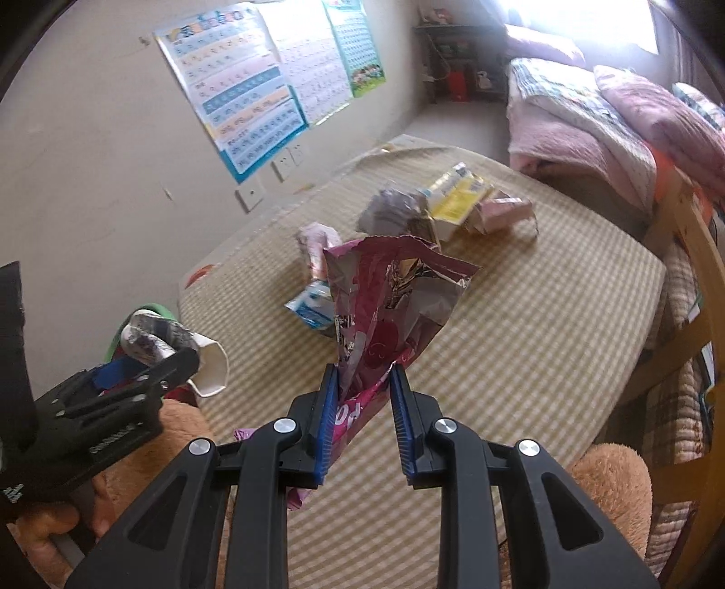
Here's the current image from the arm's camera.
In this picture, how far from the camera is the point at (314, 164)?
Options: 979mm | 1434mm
979mm
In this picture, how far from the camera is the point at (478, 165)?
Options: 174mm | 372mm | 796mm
372mm
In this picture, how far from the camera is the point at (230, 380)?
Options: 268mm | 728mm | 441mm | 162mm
268mm
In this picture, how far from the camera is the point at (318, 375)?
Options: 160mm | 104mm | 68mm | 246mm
246mm
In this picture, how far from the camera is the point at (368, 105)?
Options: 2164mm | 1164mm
1164mm
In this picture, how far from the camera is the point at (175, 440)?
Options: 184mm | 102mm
184mm
